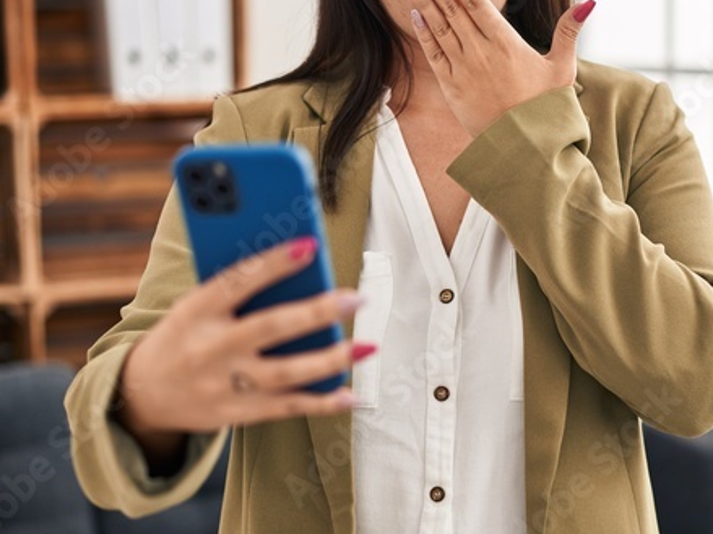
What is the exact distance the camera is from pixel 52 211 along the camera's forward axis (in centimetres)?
373

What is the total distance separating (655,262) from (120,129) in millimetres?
2897

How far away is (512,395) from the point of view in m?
1.10

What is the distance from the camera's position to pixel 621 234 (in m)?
1.00

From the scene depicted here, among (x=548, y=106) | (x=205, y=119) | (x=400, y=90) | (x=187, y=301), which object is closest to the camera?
(x=187, y=301)

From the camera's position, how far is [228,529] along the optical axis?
1.16 m

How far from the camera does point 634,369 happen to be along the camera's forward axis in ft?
3.36

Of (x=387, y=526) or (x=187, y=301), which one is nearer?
(x=187, y=301)

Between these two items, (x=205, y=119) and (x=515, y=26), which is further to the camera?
(x=205, y=119)

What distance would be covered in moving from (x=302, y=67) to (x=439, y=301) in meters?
0.24

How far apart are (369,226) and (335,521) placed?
23 cm

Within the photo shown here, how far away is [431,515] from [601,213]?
271 mm

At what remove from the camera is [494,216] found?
1.00 m

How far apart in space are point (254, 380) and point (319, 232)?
0.09 metres

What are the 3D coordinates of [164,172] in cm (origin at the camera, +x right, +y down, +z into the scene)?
(-50, -25, 380)

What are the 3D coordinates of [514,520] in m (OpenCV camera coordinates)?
(0.12, 0.20, 1.11)

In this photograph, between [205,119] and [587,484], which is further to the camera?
[205,119]

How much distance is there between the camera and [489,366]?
43.6 inches

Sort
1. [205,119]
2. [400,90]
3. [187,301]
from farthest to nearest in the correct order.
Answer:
[205,119] → [400,90] → [187,301]

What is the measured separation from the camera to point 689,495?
260 cm

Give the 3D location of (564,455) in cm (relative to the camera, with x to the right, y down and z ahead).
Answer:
(16, 15, 110)

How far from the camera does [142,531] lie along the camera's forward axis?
293cm

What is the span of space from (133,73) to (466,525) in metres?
2.43
